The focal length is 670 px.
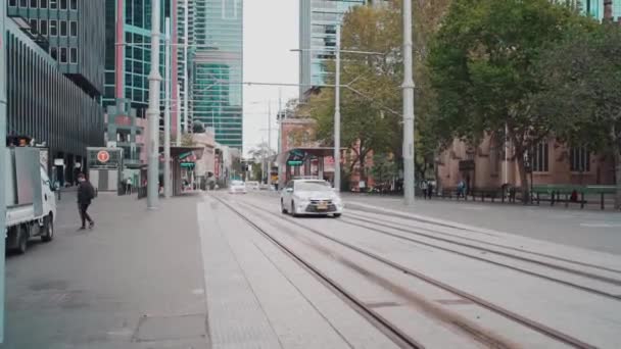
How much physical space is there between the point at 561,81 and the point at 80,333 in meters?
28.3

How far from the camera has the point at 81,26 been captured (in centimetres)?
7188

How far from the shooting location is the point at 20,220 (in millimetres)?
13078

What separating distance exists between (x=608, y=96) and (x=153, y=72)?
19860mm

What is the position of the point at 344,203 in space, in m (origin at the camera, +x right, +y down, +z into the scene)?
(1.83, 1.56, 35.81)

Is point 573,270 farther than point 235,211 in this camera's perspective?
No

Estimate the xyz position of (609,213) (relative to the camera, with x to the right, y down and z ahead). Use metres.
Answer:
(12.52, 1.65, 28.03)

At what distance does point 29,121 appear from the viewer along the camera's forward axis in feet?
190

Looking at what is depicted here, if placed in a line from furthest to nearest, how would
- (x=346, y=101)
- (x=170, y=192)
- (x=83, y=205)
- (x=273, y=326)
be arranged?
(x=346, y=101) → (x=170, y=192) → (x=83, y=205) → (x=273, y=326)

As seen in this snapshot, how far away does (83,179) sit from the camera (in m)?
19.4

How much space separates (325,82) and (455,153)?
15.8 m

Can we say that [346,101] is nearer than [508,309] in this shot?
No

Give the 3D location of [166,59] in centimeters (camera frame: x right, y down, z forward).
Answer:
(-993, -795, 4628)

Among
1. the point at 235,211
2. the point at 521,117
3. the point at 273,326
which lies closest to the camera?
the point at 273,326

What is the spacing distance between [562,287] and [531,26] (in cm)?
2893

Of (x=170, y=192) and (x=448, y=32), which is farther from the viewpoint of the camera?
(x=170, y=192)

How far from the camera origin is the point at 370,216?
985 inches

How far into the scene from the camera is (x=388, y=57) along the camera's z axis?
2219 inches

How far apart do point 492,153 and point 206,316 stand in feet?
194

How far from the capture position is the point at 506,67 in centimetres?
3481

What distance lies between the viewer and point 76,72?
73.2m

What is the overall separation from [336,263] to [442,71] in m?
29.0

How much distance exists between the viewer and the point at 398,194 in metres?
63.5
